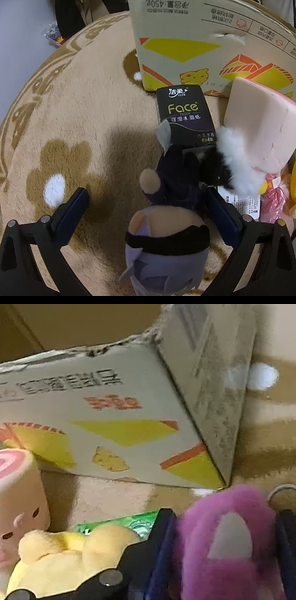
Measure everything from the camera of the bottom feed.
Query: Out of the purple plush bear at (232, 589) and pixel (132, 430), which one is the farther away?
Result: Pixel (132, 430) is the farther one.
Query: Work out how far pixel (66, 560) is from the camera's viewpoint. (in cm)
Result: That's 11.6 centimetres.
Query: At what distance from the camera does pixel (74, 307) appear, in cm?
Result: The camera is 26.9 centimetres from pixel (74, 307).
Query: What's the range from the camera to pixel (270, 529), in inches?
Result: 4.0 inches from the camera.
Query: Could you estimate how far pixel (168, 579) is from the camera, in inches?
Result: Its depth is about 3.7 inches.
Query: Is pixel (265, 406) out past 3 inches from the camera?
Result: yes
